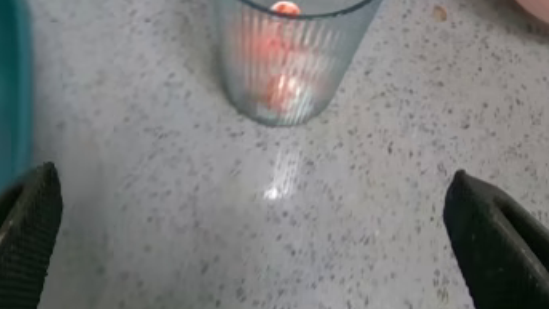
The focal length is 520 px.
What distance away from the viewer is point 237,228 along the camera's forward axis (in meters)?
0.287

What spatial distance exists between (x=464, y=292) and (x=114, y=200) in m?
0.198

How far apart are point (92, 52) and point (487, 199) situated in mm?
278

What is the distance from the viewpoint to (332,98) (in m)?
0.312

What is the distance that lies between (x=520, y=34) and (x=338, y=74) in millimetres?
154

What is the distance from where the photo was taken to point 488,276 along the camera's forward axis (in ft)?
0.353

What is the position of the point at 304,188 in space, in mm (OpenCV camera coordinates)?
(17, 20, 301)

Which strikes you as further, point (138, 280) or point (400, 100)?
point (400, 100)

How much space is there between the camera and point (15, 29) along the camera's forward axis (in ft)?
0.837

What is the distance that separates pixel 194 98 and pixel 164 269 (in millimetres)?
108

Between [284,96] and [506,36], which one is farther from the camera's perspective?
[506,36]

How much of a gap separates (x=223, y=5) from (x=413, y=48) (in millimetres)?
158

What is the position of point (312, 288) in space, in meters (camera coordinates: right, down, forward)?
(0.020, 0.072, 0.277)

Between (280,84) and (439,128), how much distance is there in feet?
0.364

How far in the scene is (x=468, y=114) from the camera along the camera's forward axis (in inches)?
13.01

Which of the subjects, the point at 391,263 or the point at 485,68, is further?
the point at 485,68

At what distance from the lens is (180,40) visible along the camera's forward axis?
1.097 ft

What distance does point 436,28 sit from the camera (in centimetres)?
35.5

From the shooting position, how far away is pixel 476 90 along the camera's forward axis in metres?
0.338

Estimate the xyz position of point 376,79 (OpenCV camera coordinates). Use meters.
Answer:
(0.061, -0.045, 0.334)

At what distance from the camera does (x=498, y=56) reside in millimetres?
350
